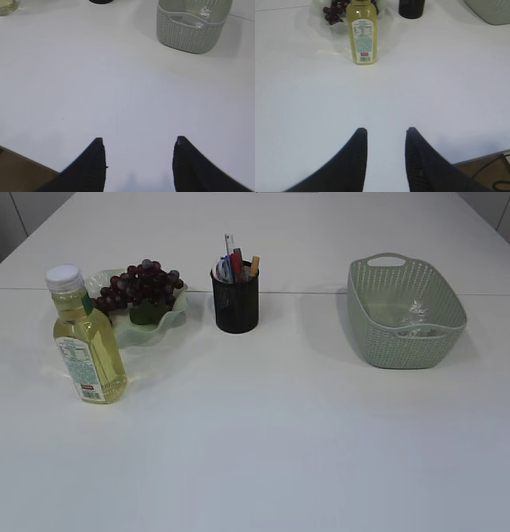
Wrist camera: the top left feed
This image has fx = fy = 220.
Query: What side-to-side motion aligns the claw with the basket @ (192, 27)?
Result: 11.8 centimeters right.
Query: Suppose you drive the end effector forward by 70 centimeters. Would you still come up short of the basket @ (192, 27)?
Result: Nope.
